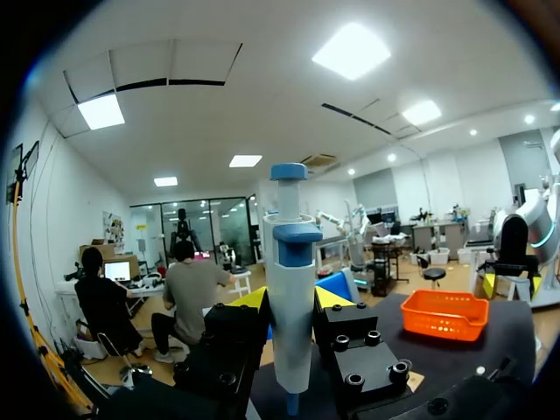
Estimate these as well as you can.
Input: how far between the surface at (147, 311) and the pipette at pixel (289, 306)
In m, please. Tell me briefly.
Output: The distance is about 3.50 metres.
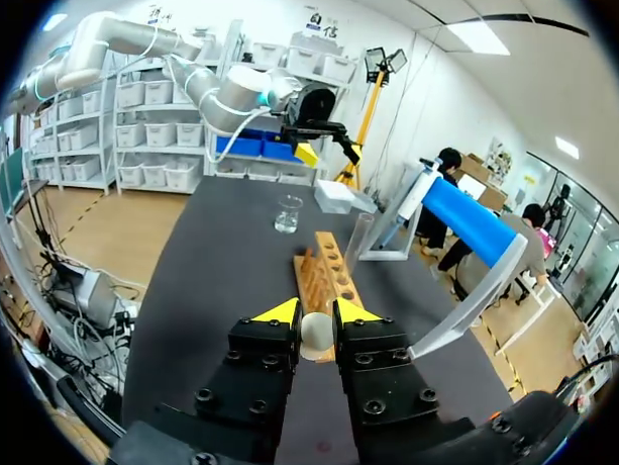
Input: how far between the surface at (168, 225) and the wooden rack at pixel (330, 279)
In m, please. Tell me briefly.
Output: The distance is about 1.77 metres.
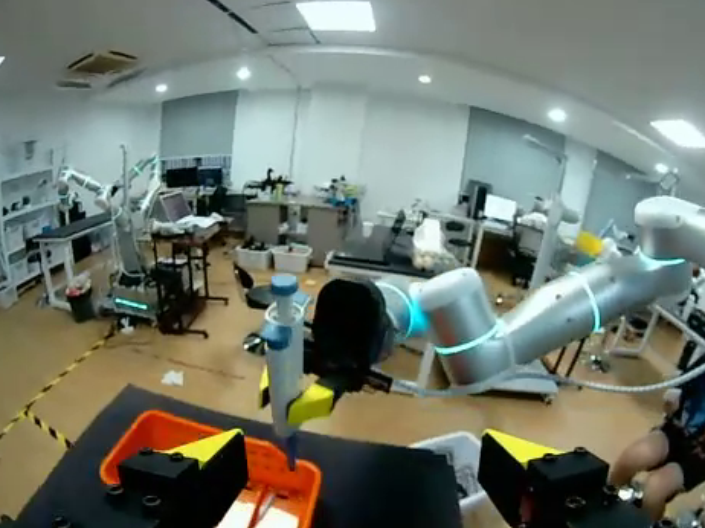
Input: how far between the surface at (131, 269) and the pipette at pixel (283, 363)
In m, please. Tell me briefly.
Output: The distance is about 2.72 metres.
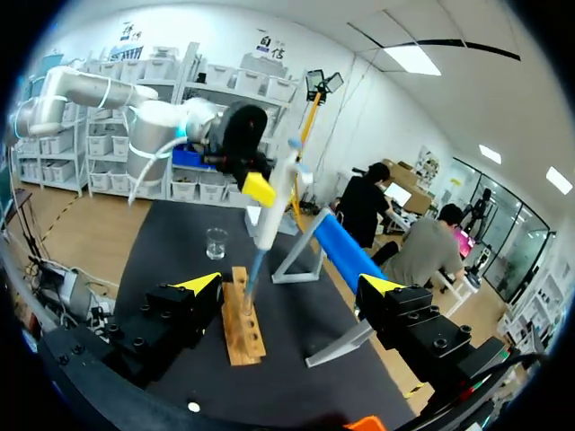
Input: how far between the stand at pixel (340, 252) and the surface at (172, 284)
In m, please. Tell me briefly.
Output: The distance is about 0.45 metres.
